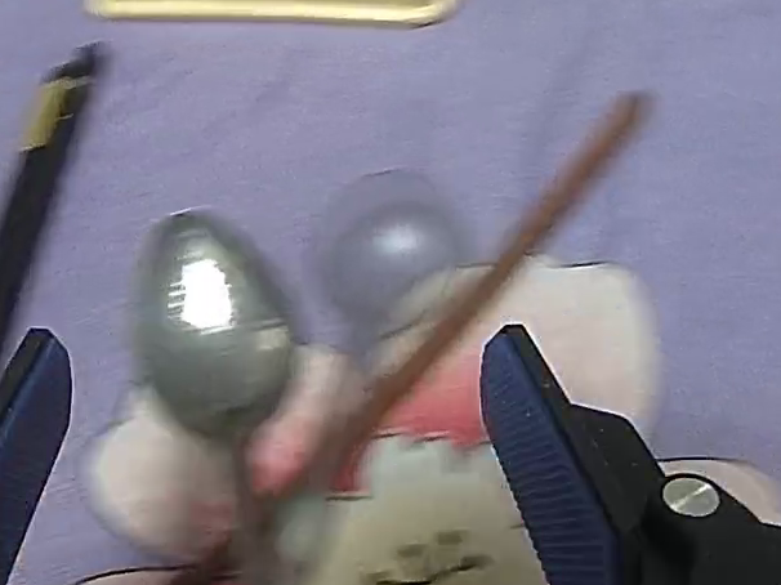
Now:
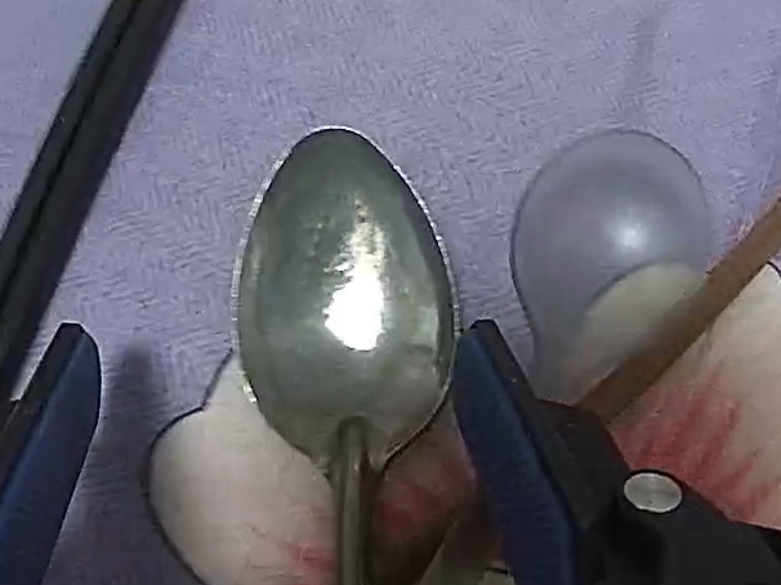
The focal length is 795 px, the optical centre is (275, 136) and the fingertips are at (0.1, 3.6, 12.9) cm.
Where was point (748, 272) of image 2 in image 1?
[516, 263]
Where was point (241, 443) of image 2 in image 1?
[151, 440]
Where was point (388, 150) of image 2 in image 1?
[234, 225]
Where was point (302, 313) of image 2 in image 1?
[177, 343]
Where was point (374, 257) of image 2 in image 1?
[220, 289]
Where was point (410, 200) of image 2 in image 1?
[251, 255]
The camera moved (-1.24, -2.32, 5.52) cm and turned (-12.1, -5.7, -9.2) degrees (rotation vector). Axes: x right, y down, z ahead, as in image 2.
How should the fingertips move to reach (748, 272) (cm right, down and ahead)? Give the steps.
Match in image 1: (516, 263)
Lens distortion: too large to triangulate
Depth by eye ≈ 12.7 cm
Right of the camera ≈ 8.8 cm
Down from the camera ≈ 2.5 cm
Offset = (right, down, depth) − fingertips = (8.8, 2.5, 12.7) − (0.1, 3.6, 12.9) = (8.7, -1.1, -0.2) cm
Between the fingers? no
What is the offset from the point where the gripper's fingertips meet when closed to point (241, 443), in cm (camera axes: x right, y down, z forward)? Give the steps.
Match in image 1: (151, 440)
Lens distortion: large, but it mostly cancels out here
With the camera's turn undone = (151, 440) rotated by (12.1, 5.7, 9.2) degrees = (204, 242)
Disparity in y = 242 − 443 = -201 px
Pixels from centre = 242 − 136 = 106 px
Depth = (focal length × move down − pixels from centre × move ahead) ÷ disparity = (795 × (-2.32) − 106 × 5.52) ÷ (-201) = (-1844.4 − 585.12) ÷ (-201) = -2429.52 ÷ (-201) = 12.1 cm
Right of the camera ≈ -0.5 cm
Down from the camera ≈ 4.9 cm
Offset = (right, down, depth) − fingertips = (-0.5, 4.9, 12.1) − (0.1, 3.6, 12.9) = (-0.6, 1.3, -0.8) cm
Between the fingers? yes
